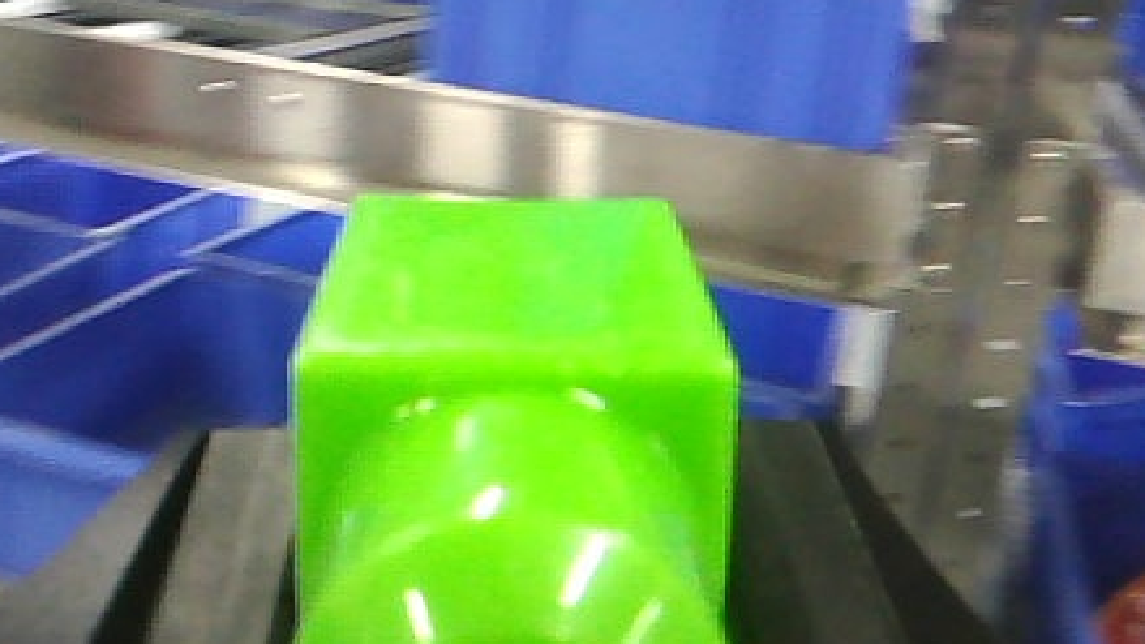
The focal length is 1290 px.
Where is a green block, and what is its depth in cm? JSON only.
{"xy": [515, 361], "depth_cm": 9.1}
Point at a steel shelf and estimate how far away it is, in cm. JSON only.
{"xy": [335, 123], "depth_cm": 95.3}
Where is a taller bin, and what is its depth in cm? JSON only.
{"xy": [671, 6], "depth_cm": 88.8}
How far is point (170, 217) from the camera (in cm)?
177.2
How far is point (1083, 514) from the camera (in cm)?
140.7
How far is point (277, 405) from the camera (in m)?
1.618
